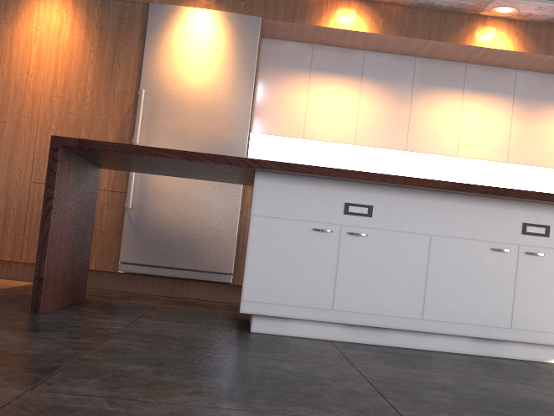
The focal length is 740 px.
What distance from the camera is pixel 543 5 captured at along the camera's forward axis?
6.09 meters

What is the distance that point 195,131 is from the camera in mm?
6239

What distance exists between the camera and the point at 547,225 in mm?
4248

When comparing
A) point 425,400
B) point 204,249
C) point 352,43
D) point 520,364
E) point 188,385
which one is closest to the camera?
point 188,385

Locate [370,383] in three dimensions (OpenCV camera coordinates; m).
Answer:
(0.36, 0.68, 2.84)

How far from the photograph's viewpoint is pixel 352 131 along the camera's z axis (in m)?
6.92

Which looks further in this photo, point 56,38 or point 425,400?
point 56,38

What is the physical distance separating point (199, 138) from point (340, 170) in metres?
2.39

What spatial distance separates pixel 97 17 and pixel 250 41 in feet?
4.26

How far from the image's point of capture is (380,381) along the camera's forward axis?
292cm

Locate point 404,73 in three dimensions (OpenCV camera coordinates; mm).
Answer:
(1194, -1261, 6975)

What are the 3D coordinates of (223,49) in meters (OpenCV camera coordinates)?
(-0.45, -1.33, 6.29)

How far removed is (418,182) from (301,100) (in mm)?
2987

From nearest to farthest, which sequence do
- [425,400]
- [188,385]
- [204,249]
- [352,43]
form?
[188,385] → [425,400] → [204,249] → [352,43]

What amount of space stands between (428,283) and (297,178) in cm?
96

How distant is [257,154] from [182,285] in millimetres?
1553

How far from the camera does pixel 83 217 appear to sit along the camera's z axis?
479cm

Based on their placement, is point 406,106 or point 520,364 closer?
point 520,364

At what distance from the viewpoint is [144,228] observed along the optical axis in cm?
619

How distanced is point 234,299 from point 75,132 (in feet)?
6.33

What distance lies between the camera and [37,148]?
6239 millimetres

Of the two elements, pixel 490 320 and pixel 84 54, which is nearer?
pixel 490 320

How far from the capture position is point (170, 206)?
6.20 meters
